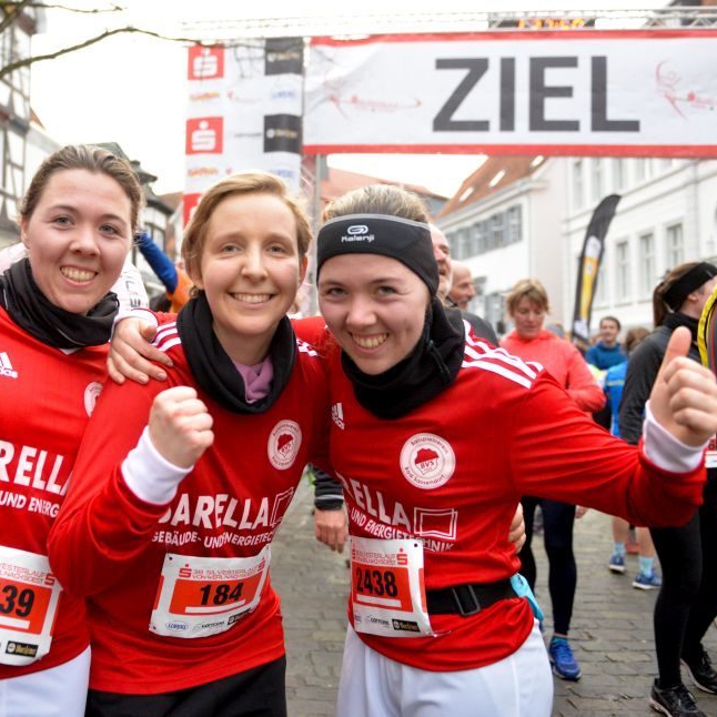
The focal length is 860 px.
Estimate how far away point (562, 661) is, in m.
4.664
